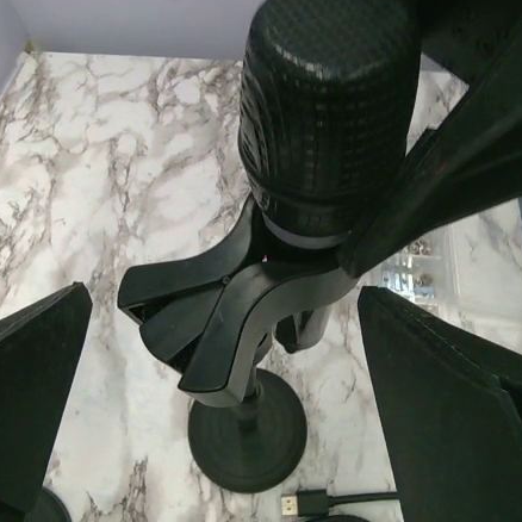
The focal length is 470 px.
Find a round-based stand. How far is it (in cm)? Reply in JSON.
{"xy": [247, 455], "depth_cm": 41.0}
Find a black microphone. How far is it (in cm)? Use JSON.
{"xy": [329, 81], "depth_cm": 9.1}
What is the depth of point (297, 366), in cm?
46.4
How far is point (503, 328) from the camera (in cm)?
47.5
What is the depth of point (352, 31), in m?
0.10
